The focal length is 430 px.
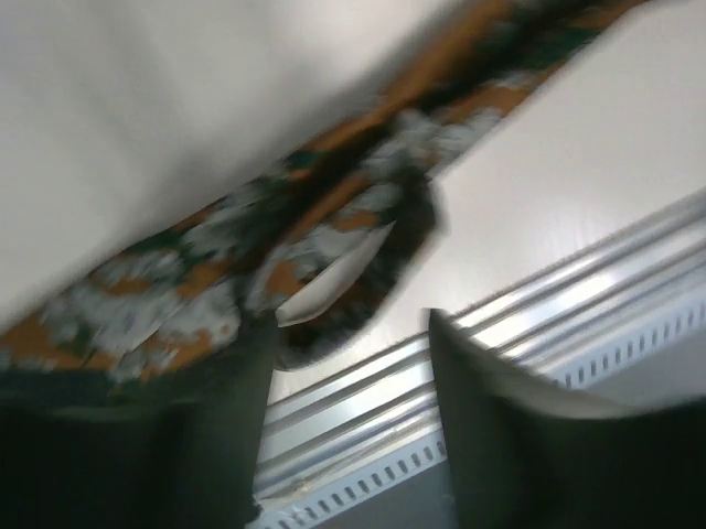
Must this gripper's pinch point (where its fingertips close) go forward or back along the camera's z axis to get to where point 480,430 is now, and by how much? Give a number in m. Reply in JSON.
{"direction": "back", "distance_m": 0.062}

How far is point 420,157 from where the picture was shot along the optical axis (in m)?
0.197

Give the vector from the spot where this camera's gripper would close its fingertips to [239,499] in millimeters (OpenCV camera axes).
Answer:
(-26, 37, -49)

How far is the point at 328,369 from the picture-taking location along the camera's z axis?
0.862 ft

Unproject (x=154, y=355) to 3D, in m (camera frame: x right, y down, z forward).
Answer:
(-0.105, 0.045, 0.219)

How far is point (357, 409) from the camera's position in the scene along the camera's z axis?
0.283 metres

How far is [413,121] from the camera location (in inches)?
7.56

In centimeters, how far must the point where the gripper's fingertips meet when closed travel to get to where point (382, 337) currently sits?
11.8

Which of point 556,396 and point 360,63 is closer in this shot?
point 556,396

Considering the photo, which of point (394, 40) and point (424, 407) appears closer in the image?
point (394, 40)

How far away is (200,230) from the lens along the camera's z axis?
19.3 cm

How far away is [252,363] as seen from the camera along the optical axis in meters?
0.109

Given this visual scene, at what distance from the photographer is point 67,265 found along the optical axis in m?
0.187

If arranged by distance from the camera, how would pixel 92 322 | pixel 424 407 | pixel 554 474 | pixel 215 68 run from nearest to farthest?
1. pixel 554 474
2. pixel 215 68
3. pixel 92 322
4. pixel 424 407

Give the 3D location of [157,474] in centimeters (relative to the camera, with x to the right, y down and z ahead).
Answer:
(-2.8, 2.9, 5.9)

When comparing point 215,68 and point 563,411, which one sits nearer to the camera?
point 563,411

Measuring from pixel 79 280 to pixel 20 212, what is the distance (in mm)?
36

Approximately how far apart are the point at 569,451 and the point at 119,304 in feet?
0.665

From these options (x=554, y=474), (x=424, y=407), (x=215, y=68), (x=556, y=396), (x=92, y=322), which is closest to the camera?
(x=554, y=474)

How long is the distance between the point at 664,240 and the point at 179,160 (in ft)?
1.019

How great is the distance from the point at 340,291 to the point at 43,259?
14.0cm

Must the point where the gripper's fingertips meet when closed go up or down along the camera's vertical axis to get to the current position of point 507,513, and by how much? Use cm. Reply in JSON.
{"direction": "down", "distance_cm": 2.5}

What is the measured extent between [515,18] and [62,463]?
0.218 metres

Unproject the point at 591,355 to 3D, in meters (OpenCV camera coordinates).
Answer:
(0.181, 0.068, 0.331)

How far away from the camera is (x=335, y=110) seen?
192mm

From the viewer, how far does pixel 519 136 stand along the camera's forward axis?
228mm

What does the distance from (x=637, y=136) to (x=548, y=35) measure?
0.331 ft
